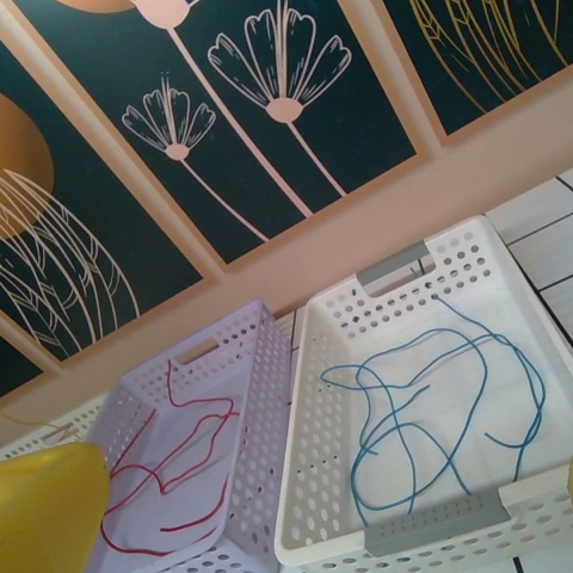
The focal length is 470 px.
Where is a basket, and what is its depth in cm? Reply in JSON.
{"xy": [453, 531], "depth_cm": 24.8}
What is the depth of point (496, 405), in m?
0.38
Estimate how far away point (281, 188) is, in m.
0.63
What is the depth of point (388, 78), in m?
0.56
